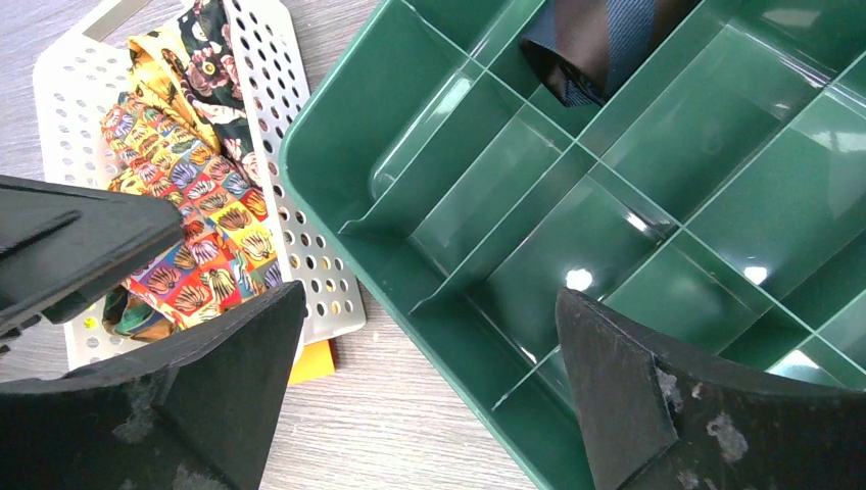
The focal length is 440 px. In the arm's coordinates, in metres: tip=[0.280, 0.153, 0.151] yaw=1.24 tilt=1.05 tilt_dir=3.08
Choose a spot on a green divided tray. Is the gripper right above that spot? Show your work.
Green divided tray: pixel (513, 219)
Going straight down, the gripper lands at: (523, 296)
Gap right in the picture ≈ 0.008 m (measured in the arm's xy plane; from this camera angle, the point appears left of the landing spot)
Gap up in the picture ≈ 0.039 m
Picture right, in the arm's axes = (cos(yaw), sin(yaw)) = (cos(1.24), sin(1.24)) = (0.325, 0.946)
Picture up, in the arm's axes = (-sin(yaw), cos(yaw)) = (-0.946, 0.325)
Move = gap right × picture right + gap up × picture up = 0.008 × (0.325, 0.946) + 0.039 × (-0.946, 0.325) = (-0.034, 0.020) m
Target = tip + move = (0.280, 0.153) + (-0.034, 0.020) = (0.246, 0.173) m
Length of the move = √((-0.034)² + 0.020²) = 0.039 m
Lined up (within 0.02 m)? 0.039 ≥ 0.02, so no
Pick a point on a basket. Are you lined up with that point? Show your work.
Basket: pixel (80, 71)
Going straight down, the gripper lands at: (523, 296)
Gap right in the picture ≈ -0.337 m
Gap up in the picture ≈ 0.179 m
Picture right, in the arm's axes = (cos(yaw), sin(yaw)) = (cos(1.24), sin(1.24)) = (0.325, 0.946)
Picture up, in the arm's axes = (-sin(yaw), cos(yaw)) = (-0.946, 0.325)
Move = gap right × picture right + gap up × picture up = -0.337 × (0.325, 0.946) + 0.179 × (-0.946, 0.325) = (-0.279, -0.261) m
Target = tip + move = (0.280, 0.153) + (-0.279, -0.261) = (0.001, -0.108) m
Length of the move = √((-0.279)² + (-0.261)²) = 0.382 m
Lined up (within 0.02 m)? 0.382 ≥ 0.02, so no
